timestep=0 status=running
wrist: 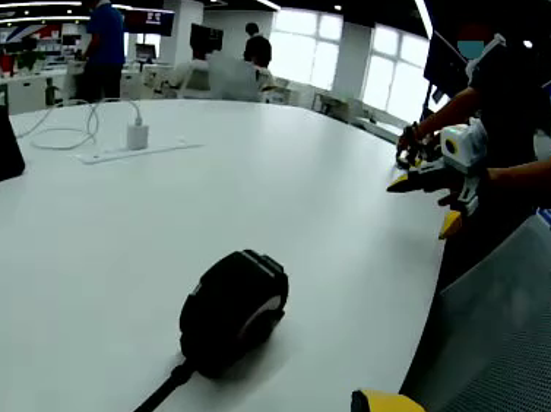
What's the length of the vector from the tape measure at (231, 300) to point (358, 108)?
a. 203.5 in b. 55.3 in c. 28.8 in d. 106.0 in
a.
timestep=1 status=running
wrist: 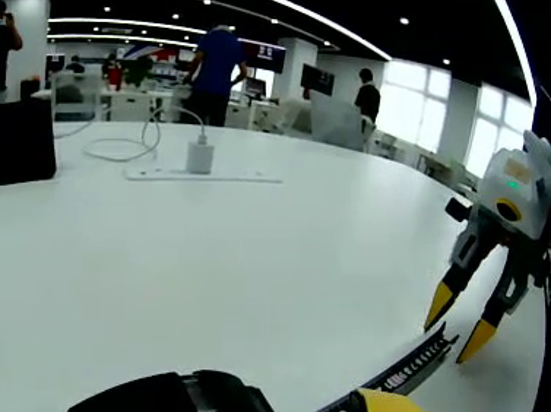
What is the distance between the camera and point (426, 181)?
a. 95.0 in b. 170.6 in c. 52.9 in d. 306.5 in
c.
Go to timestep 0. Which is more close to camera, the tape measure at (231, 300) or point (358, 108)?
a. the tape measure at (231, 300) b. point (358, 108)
a.
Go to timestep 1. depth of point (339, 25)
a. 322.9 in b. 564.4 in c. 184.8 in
c.
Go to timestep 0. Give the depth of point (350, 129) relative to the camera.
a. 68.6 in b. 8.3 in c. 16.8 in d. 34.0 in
a.
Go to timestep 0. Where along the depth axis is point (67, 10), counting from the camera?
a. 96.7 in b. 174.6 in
b.
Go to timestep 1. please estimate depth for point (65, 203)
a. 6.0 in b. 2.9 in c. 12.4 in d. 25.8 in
c.
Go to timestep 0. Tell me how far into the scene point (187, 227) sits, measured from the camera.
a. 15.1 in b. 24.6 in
a.
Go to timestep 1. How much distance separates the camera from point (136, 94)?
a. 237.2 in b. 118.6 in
b.
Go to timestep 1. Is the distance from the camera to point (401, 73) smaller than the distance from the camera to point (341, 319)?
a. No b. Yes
a.
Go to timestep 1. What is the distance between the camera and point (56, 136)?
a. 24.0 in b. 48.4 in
a.
